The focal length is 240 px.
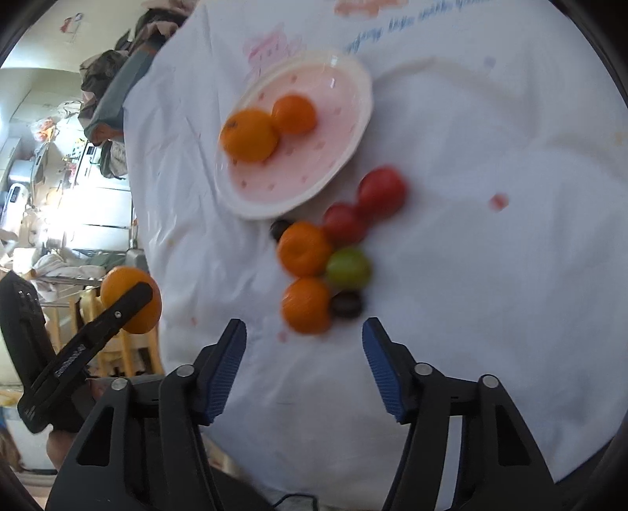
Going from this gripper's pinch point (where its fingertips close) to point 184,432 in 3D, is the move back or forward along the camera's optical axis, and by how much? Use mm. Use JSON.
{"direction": "back", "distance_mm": 82}

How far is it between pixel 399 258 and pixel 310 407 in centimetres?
13.1

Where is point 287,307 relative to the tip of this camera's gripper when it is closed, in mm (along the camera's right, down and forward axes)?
(-13, -3, 44)

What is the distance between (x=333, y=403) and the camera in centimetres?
15.6

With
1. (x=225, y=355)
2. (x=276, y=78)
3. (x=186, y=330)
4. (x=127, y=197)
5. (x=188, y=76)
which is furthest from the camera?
(x=127, y=197)

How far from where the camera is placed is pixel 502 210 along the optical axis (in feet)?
0.342

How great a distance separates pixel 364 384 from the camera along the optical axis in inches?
5.77

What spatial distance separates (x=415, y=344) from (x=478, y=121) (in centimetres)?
16.0

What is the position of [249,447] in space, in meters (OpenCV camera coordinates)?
(-0.058, 0.197, 0.197)

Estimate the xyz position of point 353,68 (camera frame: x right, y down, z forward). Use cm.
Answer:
(4.4, -17.1, 16.3)

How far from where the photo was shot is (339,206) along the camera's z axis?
16.9cm

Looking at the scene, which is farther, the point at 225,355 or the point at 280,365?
the point at 280,365

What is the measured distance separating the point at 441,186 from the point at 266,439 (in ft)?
0.844

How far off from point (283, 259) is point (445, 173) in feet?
0.440

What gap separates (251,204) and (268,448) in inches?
9.49

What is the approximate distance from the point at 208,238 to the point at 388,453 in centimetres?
27.9

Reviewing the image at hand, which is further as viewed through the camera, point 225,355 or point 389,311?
point 389,311

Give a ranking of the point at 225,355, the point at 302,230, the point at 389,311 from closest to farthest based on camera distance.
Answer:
the point at 225,355 → the point at 389,311 → the point at 302,230

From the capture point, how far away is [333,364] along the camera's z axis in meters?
0.165

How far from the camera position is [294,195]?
204mm

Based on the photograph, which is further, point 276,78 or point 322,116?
point 276,78

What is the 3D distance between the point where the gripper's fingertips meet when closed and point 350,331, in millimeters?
51

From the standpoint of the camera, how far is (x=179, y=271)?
0.969 feet

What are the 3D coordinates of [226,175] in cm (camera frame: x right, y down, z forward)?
(-8.9, -9.9, 25.5)

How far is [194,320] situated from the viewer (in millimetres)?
266

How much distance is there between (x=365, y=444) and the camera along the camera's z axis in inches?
5.37

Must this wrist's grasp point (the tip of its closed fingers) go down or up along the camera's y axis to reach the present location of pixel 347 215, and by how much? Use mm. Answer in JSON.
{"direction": "up", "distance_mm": 68}
